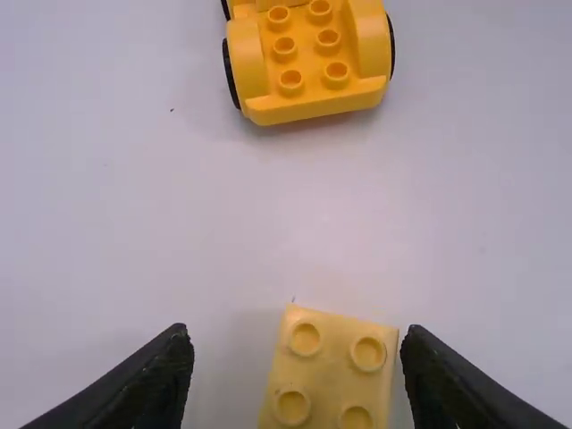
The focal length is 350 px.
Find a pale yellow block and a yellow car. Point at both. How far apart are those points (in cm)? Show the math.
Pale yellow block: at (334, 382), depth ≈ 8.9 cm
Yellow car: at (318, 105), depth ≈ 12.2 cm
Offset in the image plane ≈ 8.2 cm
Depth offset = 12.2 - 8.9 = 3.3 cm
Total distance = √(offset in the image plane² + depth offset²) = √(8.2² + 3.3²) = 8.8 cm
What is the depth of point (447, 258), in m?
0.12
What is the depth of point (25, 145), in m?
0.15
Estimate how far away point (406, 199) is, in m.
0.13
